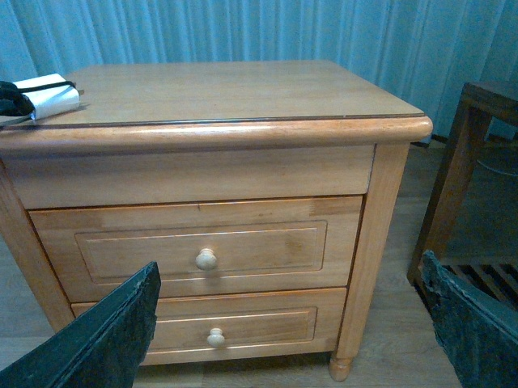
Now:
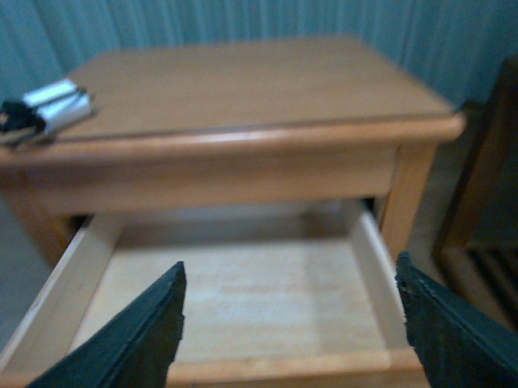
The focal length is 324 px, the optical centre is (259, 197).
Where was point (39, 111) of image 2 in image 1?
[28, 96]
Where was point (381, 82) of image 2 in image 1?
[357, 92]
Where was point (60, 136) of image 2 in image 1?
[47, 122]
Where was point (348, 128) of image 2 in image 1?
[328, 123]
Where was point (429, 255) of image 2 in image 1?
[405, 272]
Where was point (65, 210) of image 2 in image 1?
[44, 202]
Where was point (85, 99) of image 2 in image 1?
[74, 92]
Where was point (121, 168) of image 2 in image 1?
[106, 157]
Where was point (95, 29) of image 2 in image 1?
[80, 51]
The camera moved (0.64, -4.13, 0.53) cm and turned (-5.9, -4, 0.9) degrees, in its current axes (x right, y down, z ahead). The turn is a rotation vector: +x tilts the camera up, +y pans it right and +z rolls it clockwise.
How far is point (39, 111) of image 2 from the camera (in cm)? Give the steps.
Match in image 1: (28, 96)
Lens distortion: small
With the camera's turn undone = (28, 96) rotated by (5.9, 4, -0.9) degrees = (51, 67)
Disparity in y = 67 - 111 = -44 px
Pixels from centre = 67 - 197 = -130 px
Depth = (focal length * move down - pixels from centre * move ahead) / disparity = (324 * (-4.13) - (-130) * 0.53) / (-44) = (-1338.12 - (-68.9)) / (-44) = -1269.22 / (-44) = 28.8 cm
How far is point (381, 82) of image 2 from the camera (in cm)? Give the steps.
Match in image 1: (357, 92)
Lens distortion: small
With the camera's turn undone = (357, 92) rotated by (5.9, 4, -0.9) degrees = (385, 49)
Disparity in y = 49 - 82 = -33 px
Pixels from centre = 49 - 197 = -148 px
Depth = (focal length * move down - pixels from centre * move ahead) / disparity = (324 * (-4.13) - (-148) * 0.53) / (-33) = (-1338.12 - (-78.44)) / (-33) = -1259.68 / (-33) = 38.2 cm
